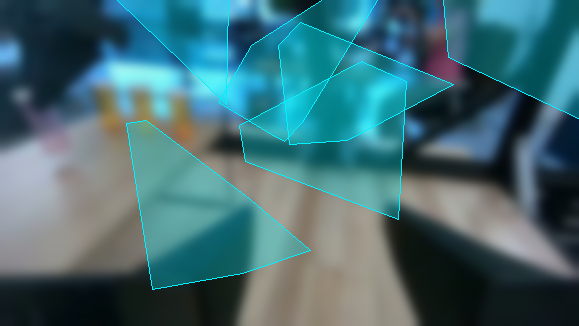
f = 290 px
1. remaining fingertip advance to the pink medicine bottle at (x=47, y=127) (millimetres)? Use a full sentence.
In the gripper's forward direction, the gap from the tips to the pink medicine bottle at (x=47, y=127) measures 181 mm.
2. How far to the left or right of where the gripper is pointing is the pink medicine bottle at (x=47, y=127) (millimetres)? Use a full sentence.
The left/right displacement of the pink medicine bottle at (x=47, y=127) relative to the tool tip is 250 mm left.
